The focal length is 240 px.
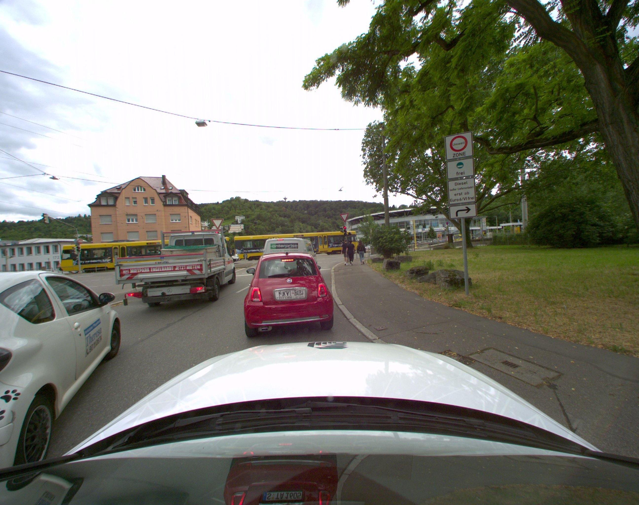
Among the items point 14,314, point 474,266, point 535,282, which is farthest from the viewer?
point 474,266

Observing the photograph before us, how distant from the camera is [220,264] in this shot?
8.14m

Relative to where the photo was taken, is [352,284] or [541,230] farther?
[541,230]

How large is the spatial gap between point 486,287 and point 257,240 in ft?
106

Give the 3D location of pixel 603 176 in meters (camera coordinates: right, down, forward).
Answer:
(18.88, -4.94, 16.16)

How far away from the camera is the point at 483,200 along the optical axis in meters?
23.8

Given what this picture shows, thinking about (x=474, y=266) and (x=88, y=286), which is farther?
(x=474, y=266)

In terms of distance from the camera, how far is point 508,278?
7.16m

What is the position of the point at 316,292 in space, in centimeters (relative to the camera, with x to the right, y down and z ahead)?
(-14, 73, 424)

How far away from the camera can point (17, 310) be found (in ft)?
5.78

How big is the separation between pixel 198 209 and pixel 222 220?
161 feet

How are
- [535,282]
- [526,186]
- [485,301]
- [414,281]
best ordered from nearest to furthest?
[485,301] < [535,282] < [414,281] < [526,186]

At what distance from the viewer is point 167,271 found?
6.20 m

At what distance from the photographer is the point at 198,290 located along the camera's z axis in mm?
6579

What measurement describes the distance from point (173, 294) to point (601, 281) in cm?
1092

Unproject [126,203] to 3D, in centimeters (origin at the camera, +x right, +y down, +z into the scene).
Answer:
(-3653, -872, 4427)

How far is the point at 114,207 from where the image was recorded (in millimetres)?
43750

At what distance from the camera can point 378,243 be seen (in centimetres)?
1827

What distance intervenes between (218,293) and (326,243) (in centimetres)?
2845

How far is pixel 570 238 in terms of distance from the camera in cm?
1816

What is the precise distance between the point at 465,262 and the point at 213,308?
38.4 ft

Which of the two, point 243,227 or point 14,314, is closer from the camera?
point 14,314

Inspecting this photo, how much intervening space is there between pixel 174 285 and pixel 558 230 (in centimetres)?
2605
